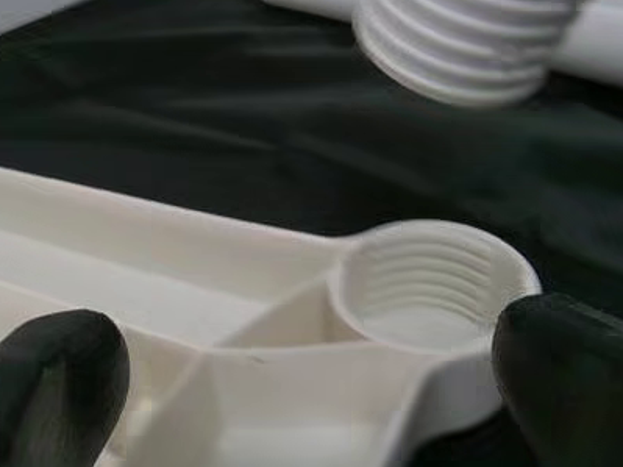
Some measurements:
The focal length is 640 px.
A straight line from the surface at [274, 361] to the surface at [220, 363] would be 1.6 centimetres long.
As for the surface at [274, 361] and the surface at [464, 188], the farther away is the surface at [464, 188].
The depth of the surface at [470, 200] is 29.1 centimetres.
Seen from the camera, the surface at [220, 363] lies at a depth of 18.0 centimetres.
Relative to the camera, the surface at [598, 222] sits at a depth of 27.1 centimetres.
The distance between the lens and the surface at [216, 413] is 17.5 centimetres.
